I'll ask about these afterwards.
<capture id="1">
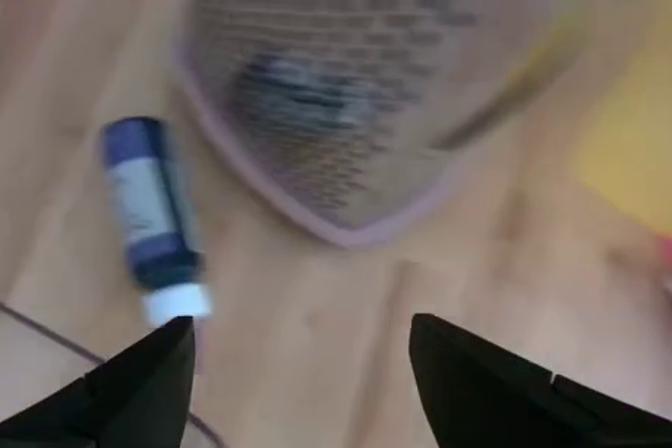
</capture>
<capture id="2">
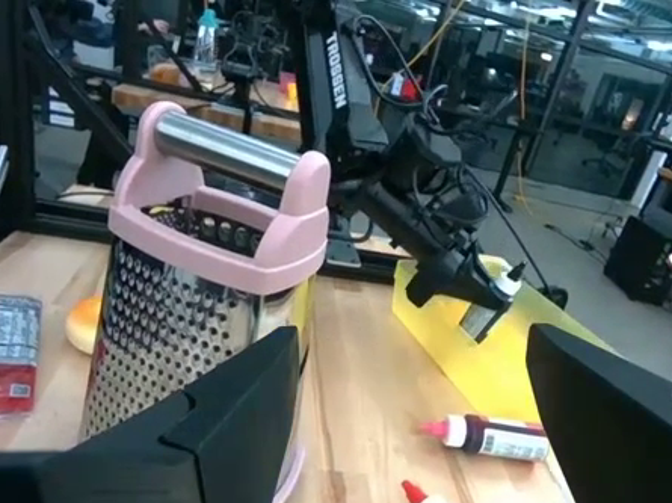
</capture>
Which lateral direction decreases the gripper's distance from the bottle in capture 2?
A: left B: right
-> B
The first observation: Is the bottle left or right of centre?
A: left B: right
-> A
